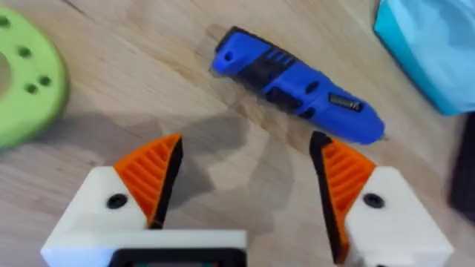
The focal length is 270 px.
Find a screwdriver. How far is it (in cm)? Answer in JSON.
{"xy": [297, 84], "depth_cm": 23.5}
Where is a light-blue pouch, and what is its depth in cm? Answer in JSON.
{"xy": [430, 44], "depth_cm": 33.3}
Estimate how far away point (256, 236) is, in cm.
26.1
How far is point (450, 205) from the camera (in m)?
0.419
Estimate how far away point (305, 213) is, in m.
0.289
